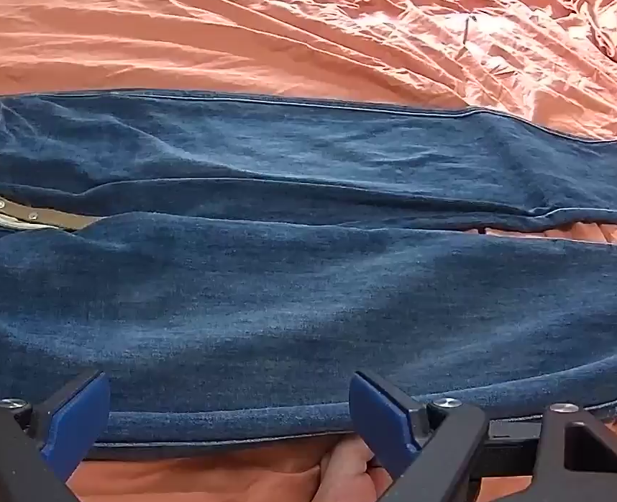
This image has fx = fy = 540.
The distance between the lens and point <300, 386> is 35.1 cm.
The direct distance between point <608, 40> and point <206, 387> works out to 124.4 cm.
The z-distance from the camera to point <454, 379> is 38.0 cm.
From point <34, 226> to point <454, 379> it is 34.6 cm.
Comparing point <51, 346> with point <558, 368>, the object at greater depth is point <558, 368>.
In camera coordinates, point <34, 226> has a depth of 39.6 cm.
